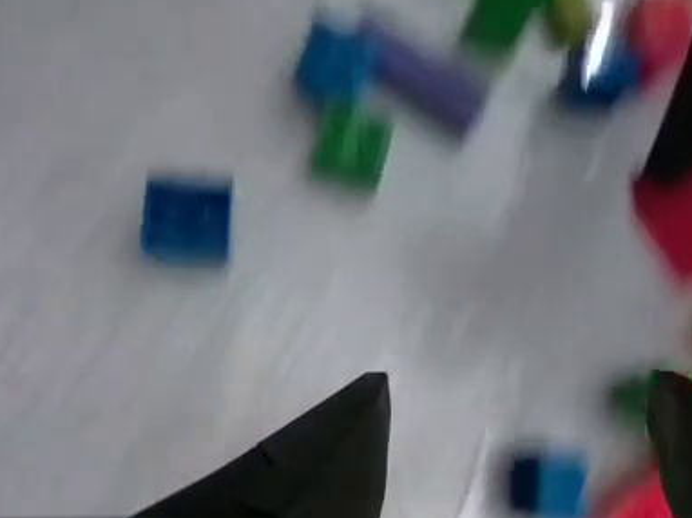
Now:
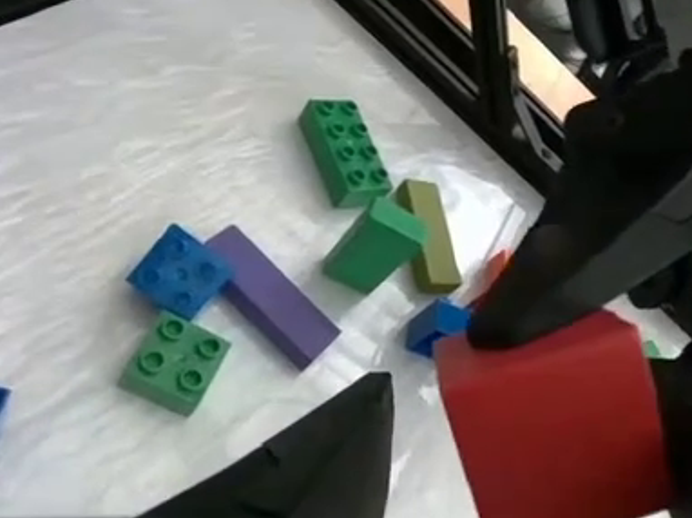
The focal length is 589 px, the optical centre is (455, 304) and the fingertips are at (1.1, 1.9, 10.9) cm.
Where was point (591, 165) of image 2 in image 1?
out of view
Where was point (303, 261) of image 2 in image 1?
[445, 22]
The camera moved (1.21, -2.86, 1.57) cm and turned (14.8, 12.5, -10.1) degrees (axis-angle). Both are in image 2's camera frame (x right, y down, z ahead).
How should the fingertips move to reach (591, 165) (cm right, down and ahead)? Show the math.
In image 1: out of view, so can't triangulate
Depth by eye: about 13.5 cm
Right of the camera = (x - centre x) * depth / focal length = (591 - 455) * 13.5 / 589 = 3.1 cm
Down from the camera = (y - centre y) * depth / focal length = (165 - 304) * 13.5 / 589 = -3.2 cm
From the fingertips = (right, down, depth) - fingertips = (3.1, -3.2, 13.5) - (1.1, 1.9, 10.9) = (2.0, -5.1, 2.6) cm
Would the fingertips close on that exact spot? no
